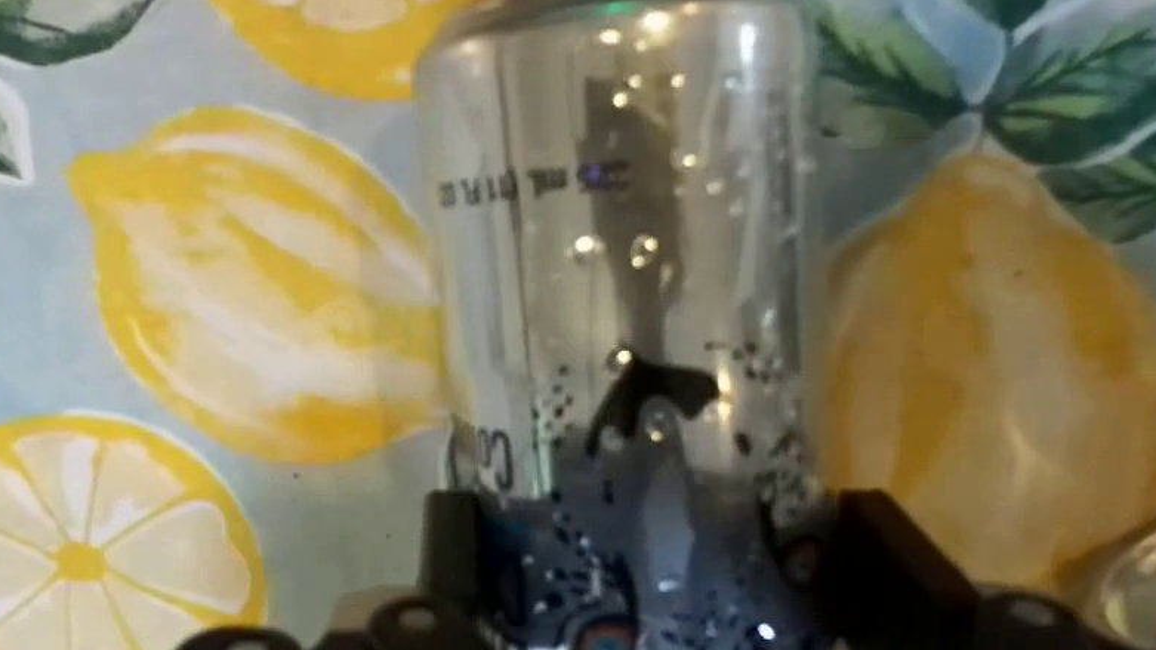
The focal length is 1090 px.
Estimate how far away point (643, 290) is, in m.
0.144
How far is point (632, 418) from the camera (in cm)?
14.7
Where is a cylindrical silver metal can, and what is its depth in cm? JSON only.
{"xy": [612, 92], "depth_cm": 14.0}
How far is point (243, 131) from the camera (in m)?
0.199
